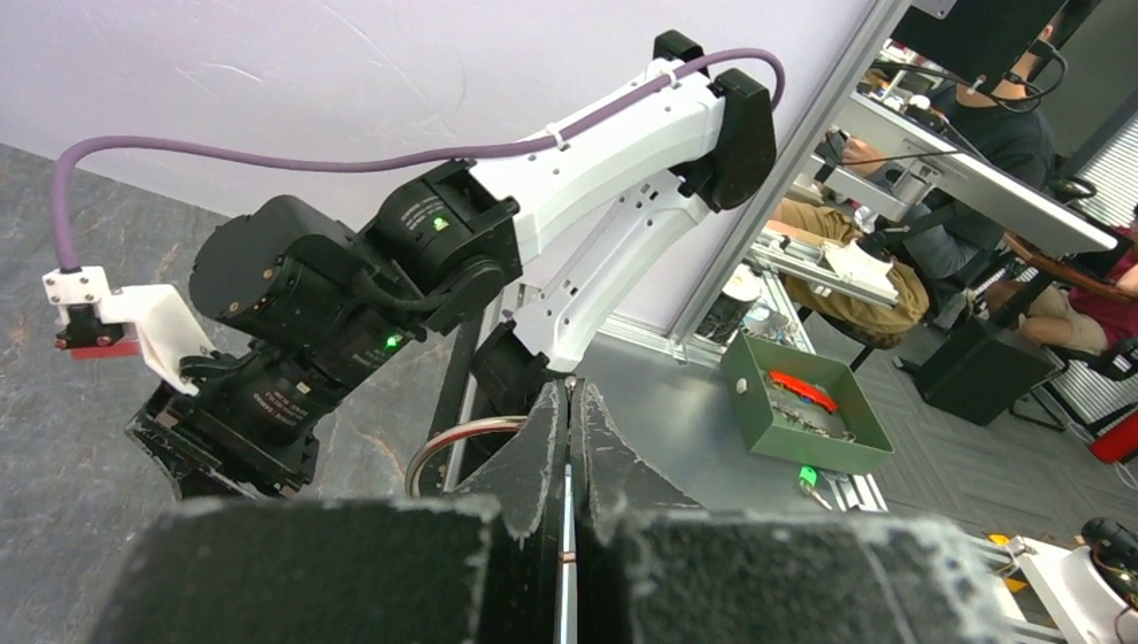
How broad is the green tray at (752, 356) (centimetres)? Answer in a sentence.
The width across the green tray at (752, 356) works out to 23.1 cm.
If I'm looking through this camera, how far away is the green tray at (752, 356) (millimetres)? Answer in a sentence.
The z-distance from the camera to the green tray at (752, 356) is 829 mm.
